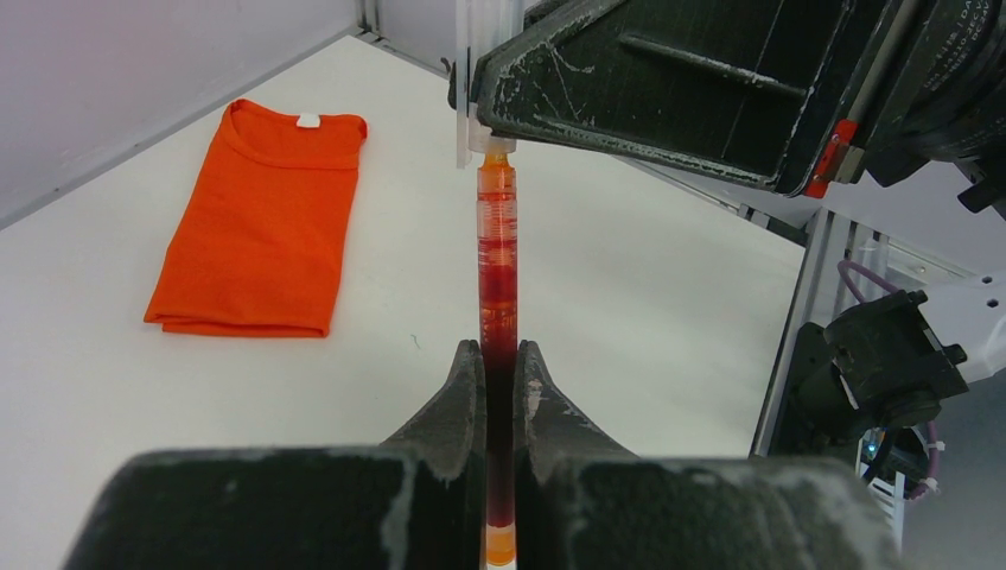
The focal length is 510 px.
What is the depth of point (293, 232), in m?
0.506
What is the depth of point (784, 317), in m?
0.550
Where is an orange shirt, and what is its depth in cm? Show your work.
Pixel: (253, 260)
Endpoints: (186, 210), (344, 239)
Size in the image = √((344 − 186)² + (239 − 210)²) = 161 px
True size ≈ 15.3 cm
Distance from the camera = focal length × true size ÷ size in the image = 510 × 15.3 ÷ 161 = 48.5 cm
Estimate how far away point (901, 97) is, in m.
0.123
